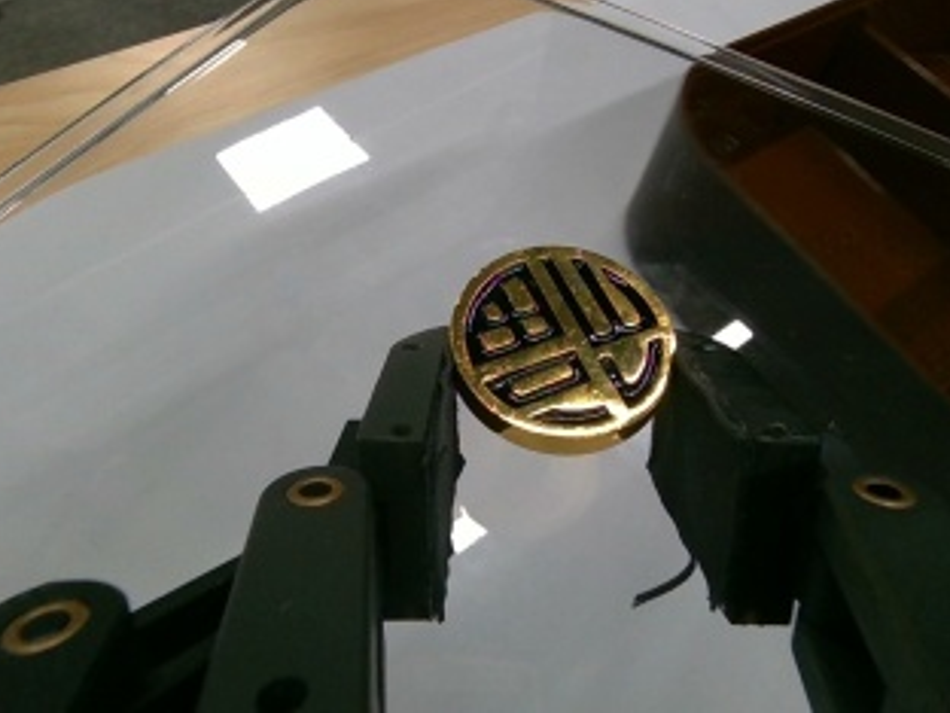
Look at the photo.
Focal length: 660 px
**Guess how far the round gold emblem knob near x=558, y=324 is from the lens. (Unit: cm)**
Estimated at 9.8 centimetres.

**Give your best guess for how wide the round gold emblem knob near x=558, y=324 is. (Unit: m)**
That'd be about 0.031 metres.

